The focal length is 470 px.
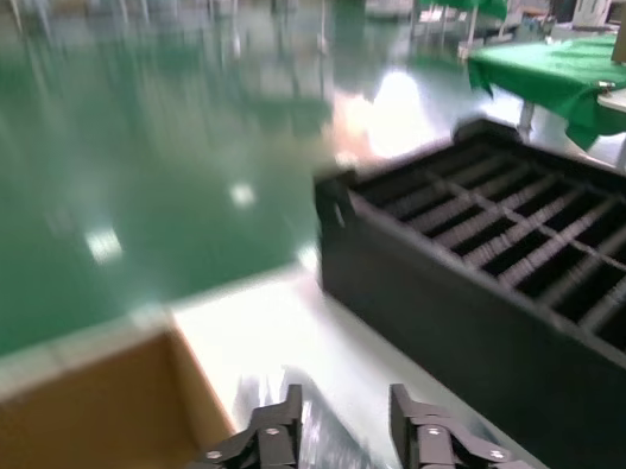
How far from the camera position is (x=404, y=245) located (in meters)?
0.439

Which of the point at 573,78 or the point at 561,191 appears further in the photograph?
the point at 573,78

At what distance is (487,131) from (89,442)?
588 millimetres

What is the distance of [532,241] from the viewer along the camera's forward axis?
0.490 metres

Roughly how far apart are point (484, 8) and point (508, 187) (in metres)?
4.754

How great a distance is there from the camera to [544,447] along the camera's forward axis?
1.209 feet

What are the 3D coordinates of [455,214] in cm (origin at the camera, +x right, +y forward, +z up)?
(16.2, 52.4, 2.3)

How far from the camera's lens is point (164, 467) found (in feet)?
1.339

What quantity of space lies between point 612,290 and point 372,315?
24.3 cm

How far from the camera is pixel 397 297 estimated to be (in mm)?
481

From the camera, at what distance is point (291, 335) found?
1.749ft

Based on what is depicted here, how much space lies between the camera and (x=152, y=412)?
1.237 ft

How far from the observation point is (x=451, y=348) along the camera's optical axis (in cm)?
43.7

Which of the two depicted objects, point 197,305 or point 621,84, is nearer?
point 197,305

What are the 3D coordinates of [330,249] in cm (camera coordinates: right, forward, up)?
(2.1, 54.7, -1.8)

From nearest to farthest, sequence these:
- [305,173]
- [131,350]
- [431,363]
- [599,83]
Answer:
[131,350], [431,363], [599,83], [305,173]

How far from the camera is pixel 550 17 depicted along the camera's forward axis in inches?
177.82

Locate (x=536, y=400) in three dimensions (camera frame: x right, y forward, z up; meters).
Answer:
(0.178, 0.363, -0.132)

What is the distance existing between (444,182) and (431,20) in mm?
5194

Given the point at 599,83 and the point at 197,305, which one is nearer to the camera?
the point at 197,305

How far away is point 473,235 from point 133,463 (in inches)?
15.26

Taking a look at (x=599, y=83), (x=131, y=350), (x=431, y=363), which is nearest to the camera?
(x=131, y=350)

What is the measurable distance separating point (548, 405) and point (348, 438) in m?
0.175
